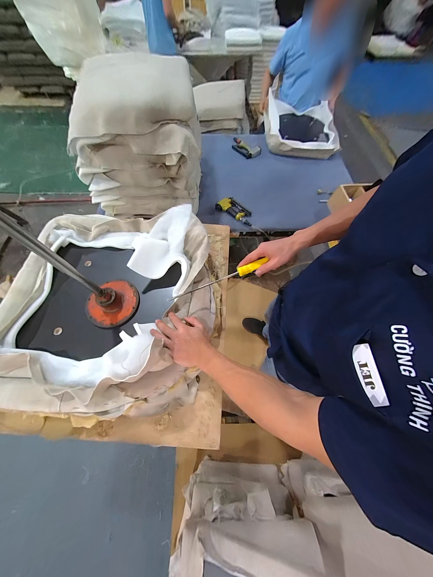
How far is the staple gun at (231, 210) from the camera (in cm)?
114.2
